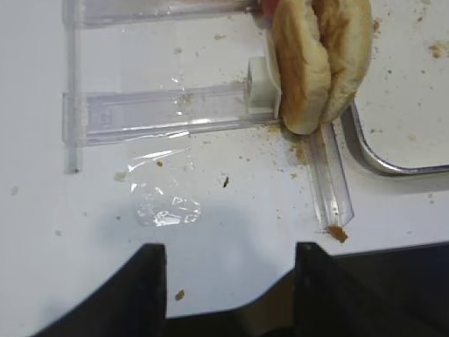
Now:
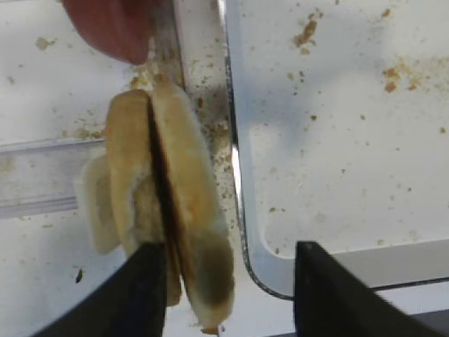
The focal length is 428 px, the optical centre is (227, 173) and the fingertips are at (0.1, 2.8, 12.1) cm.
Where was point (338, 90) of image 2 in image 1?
[402, 57]
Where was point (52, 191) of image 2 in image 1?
[212, 117]
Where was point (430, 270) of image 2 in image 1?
out of view
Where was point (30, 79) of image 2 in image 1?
[208, 54]
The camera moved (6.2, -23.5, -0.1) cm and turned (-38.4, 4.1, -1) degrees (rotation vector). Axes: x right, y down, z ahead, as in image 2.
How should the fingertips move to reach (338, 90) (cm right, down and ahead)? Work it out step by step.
Same point in image 1: (402, 57)
Lens distortion: small
Corrected for the turn = (402, 57) rotated by (38.4, -4.1, 1) degrees = (465, -384)
Parallax in y = -384 - 90 = -474 px
Pixels from centre = -384 - 173 = -557 px
Depth = (focal length · move down - pixels from centre · move ahead) / parallax = (428 · (-23.5) - (-557) · (-0.1)) / (-474) = (-10058 - 55.7) / (-474) = -10113.7 / (-474) = 21.3 cm
Right of the camera = (x - centre x) · depth / focal length = (338 - 227) · 21.3 / 428 = 5.5 cm
Down from the camera = (y - centre y) · depth / focal length = (90 - 173) · 21.3 / 428 = -4.1 cm
Offset = (right, down, depth) - fingertips = (5.5, -4.1, 21.3) - (0.1, 2.8, 12.1) = (5.4, -6.9, 9.2) cm
Would the fingertips close on that exact spot? no
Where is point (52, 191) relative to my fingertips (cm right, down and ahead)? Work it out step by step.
Same point in image 1: (212, 117)
Lens distortion: small
Corrected for the turn = (212, 117) rotated by (38.4, -4.1, 1) degrees = (172, -271)
Parallax in y = -271 - 191 = -462 px
Pixels from centre = -271 - 173 = -444 px
Depth = (focal length · move down - pixels from centre · move ahead) / parallax = (428 · (-23.5) - (-444) · (-0.1)) / (-462) = (-10058 - 44.4) / (-462) = -10102.4 / (-462) = 21.9 cm
Right of the camera = (x - centre x) · depth / focal length = (52 - 227) · 21.9 / 428 = -9.0 cm
Down from the camera = (y - centre y) · depth / focal length = (191 - 173) · 21.9 / 428 = 0.9 cm
Offset = (right, down, depth) - fingertips = (-9.0, 0.9, 21.9) - (0.1, 2.8, 12.1) = (-9.1, -1.9, 9.8) cm
Would the fingertips close on that exact spot? no
